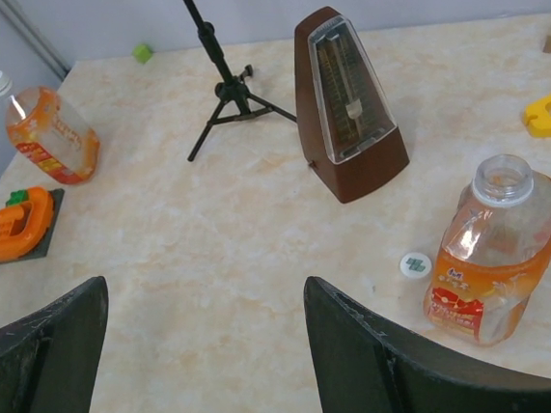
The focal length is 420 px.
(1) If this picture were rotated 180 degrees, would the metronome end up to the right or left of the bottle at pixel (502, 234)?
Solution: Right
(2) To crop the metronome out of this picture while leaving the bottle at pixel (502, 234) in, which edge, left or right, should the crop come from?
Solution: Left
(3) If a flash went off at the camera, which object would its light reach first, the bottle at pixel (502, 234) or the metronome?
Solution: The bottle
